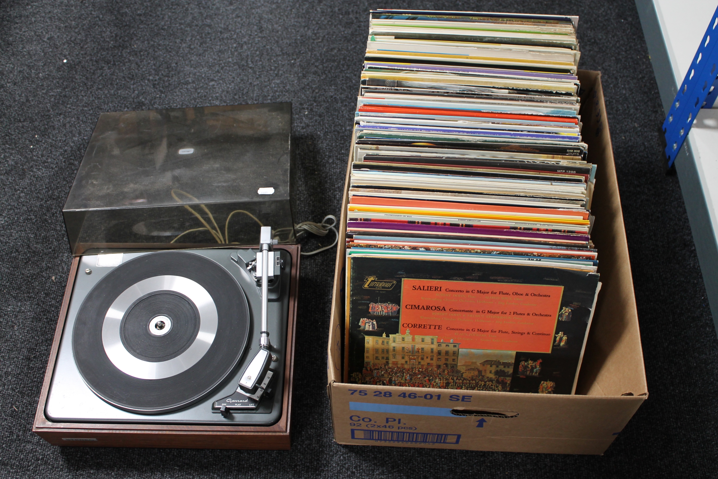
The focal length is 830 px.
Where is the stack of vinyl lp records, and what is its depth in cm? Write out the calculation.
Position in the image: (468, 205)
Endpoints: (468, 389), (471, 13)
Apparent size = sqrt((471 - 468)^2 + (389 - 13)^2) = 376 px
Physical size ≈ 50.4 cm
Depth = focal length * physical size / apparent size = 830 * 50.4 / 376 = 111.3 cm
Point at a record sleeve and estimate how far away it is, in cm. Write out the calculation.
Position in the image: (465, 325)
Endpoints: (347, 321), (588, 329)
Apparent size = sqrt((588 - 347)^2 + (329 - 321)^2) = 241 px
Physical size ≈ 32.5 cm
Depth = focal length * physical size / apparent size = 830 * 32.5 / 241 = 111.9 cm
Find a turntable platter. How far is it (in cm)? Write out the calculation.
Position in the image: (160, 332)
Endpoints: (81, 373), (240, 288)
Apparent size = sqrt((240 - 81)^2 + (373 - 288)^2) = 180 px
Physical size ≈ 25.3 cm
Depth = focal length * physical size / apparent size = 830 * 25.3 / 180 = 116.7 cm
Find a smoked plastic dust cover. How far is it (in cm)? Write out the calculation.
Position in the image: (183, 178)
Endpoints: (64, 204), (291, 159)
Apparent size = sqrt((291 - 64)^2 + (204 - 159)^2) = 231 px
Physical size ≈ 36.9 cm
Depth = focal length * physical size / apparent size = 830 * 36.9 / 231 = 132.6 cm
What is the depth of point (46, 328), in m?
1.307
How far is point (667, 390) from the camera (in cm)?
127.4
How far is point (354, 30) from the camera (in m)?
1.651
